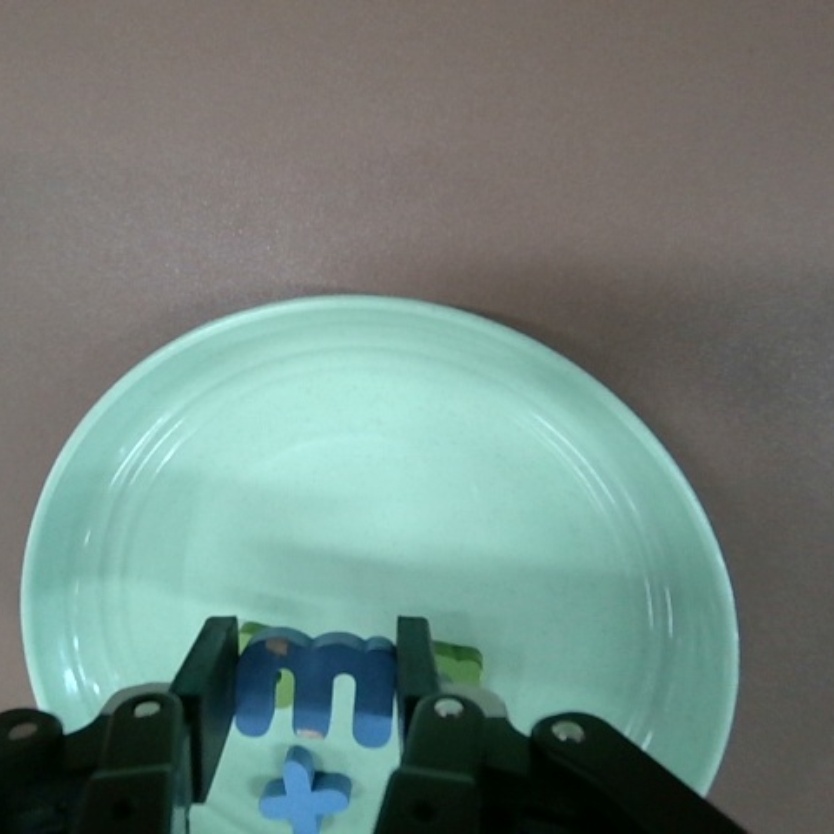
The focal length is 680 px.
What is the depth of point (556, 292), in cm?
18.6
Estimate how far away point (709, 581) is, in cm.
16.8
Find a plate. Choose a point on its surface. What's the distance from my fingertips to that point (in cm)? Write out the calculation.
Where the fingertips would meet: at (314, 679), depth ≈ 16.4 cm
Plate: at (313, 468), depth ≈ 20.1 cm
Ahead = object depth − fingertip depth = 20.1 − 16.4 = 3.7 cm
Right of the fingertips ≈ -0.2 cm
Down from the fingertips ≈ -4.9 cm
Total distance = √(ahead² + right² + down²) = √(3.7² + (-0.2)² + (-4.9)²) = 6.1 cm
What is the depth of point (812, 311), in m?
0.177
